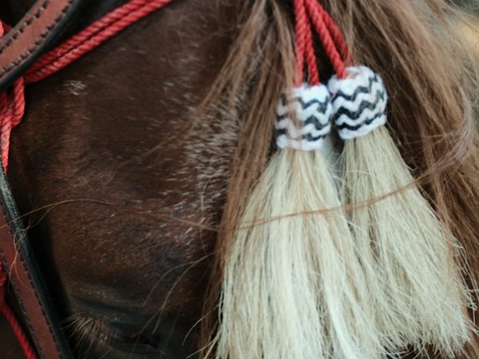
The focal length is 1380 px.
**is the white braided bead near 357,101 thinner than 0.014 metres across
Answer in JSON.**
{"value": false}

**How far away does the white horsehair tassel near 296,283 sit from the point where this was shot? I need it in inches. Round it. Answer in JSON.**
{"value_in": 24}

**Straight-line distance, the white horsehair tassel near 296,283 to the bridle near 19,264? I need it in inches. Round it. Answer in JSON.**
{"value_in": 6}

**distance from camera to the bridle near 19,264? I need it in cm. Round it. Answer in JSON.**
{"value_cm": 68}

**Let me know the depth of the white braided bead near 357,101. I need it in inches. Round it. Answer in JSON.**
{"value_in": 25}

